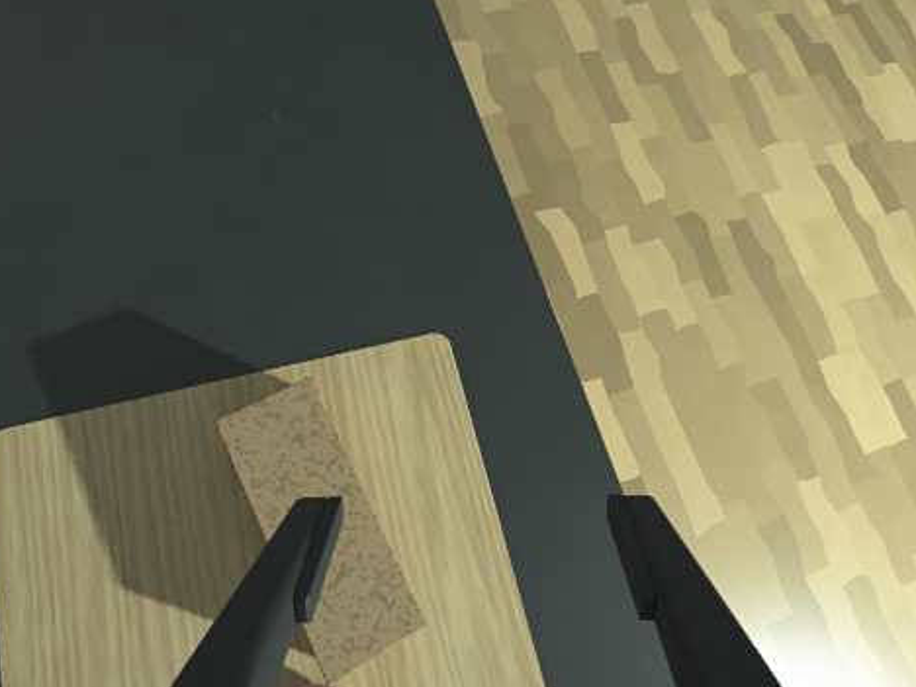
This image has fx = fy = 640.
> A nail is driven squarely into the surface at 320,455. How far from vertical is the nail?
Approx. 0 deg.
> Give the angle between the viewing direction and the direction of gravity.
Approx. 18 deg.
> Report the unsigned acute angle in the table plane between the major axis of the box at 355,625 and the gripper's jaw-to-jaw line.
Approx. 62 deg.
